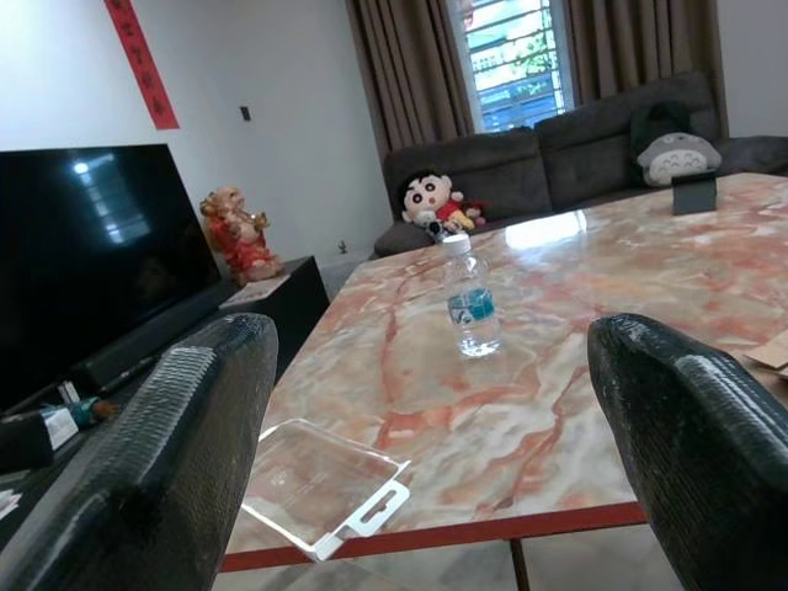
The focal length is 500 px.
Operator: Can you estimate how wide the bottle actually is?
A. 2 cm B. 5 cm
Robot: B.
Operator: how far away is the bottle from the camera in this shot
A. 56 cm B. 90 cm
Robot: A.
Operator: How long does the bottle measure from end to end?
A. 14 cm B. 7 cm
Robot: A.
